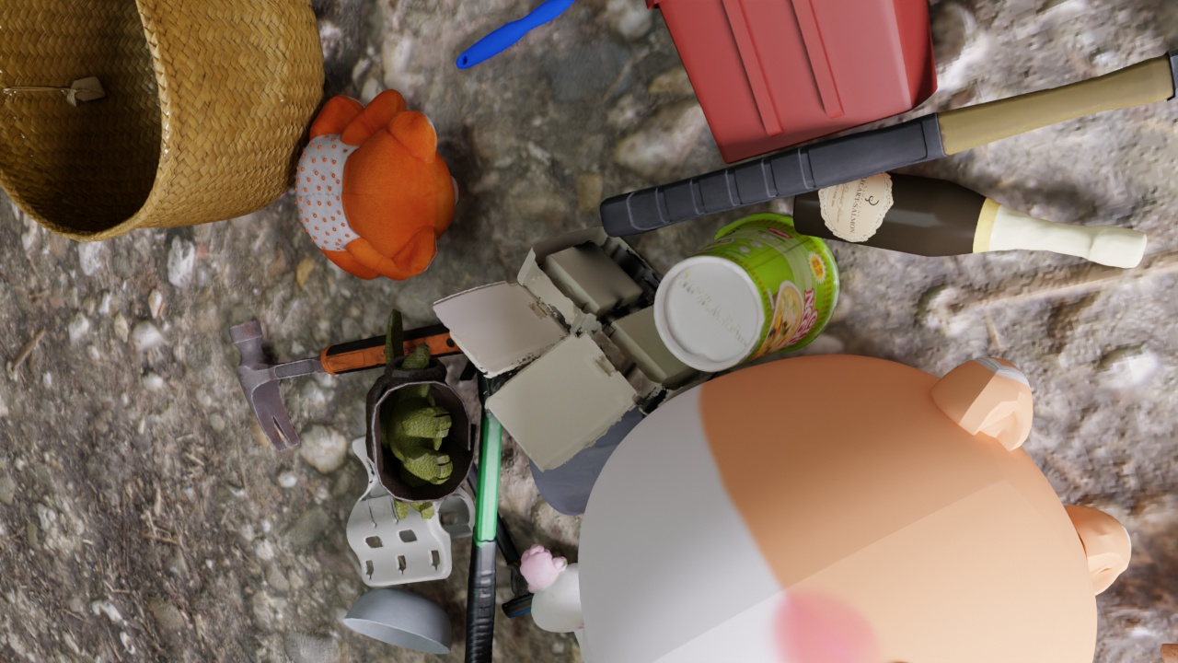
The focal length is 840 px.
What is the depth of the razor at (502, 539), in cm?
76.1
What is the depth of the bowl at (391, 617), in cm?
81.5
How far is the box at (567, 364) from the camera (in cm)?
56.5
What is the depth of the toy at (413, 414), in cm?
67.8
